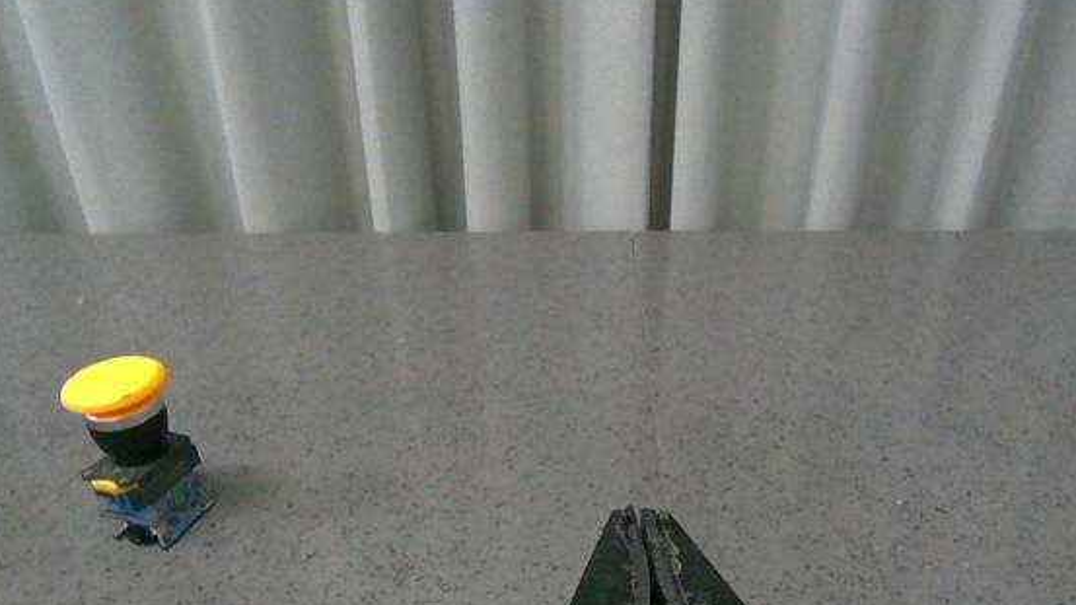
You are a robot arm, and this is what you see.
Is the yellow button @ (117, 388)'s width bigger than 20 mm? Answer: Yes
